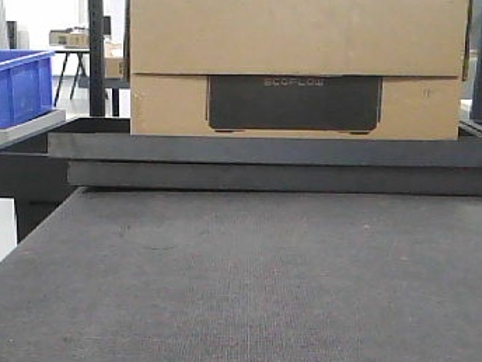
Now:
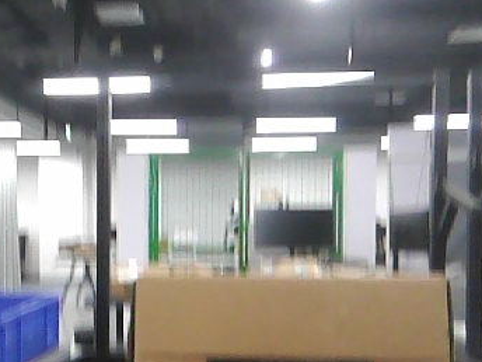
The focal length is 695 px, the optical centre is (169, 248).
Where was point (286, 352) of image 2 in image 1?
[291, 71]
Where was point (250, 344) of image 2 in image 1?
[253, 62]
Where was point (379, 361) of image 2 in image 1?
[388, 73]
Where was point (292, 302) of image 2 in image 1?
[300, 14]
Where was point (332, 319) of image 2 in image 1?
[343, 32]
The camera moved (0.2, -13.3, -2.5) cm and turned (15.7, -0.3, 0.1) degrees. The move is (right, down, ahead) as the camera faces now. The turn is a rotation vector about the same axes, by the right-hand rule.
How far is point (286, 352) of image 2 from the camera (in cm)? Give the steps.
Match in image 1: (291, 71)
Lens distortion: small
Without the rotation = (291, 71) rotated by (-15.7, 0.3, -0.1) degrees = (291, 265)
Disparity in y = 265 - 352 = -87 px
Pixels from centre = 265 - 248 = 17 px
Depth = (focal length * move down - pixels from centre * move ahead) / disparity = (695 * (-13.3) - 17 * (-2.5)) / (-87) = (-9243.5 - (-42.5)) / (-87) = -9201 / (-87) = 105.8 cm
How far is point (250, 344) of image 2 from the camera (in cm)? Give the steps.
Match in image 1: (253, 62)
Lens distortion: small
Without the rotation = (253, 62) rotated by (-15.7, 0.3, -0.1) degrees = (254, 257)
Disparity in y = 257 - 344 = -87 px
Pixels from centre = 257 - 248 = 9 px
Depth = (focal length * move down - pixels from centre * move ahead) / disparity = (695 * (-13.3) - 9 * (-2.5)) / (-87) = (-9243.5 - (-22.5)) / (-87) = -9221 / (-87) = 106.0 cm
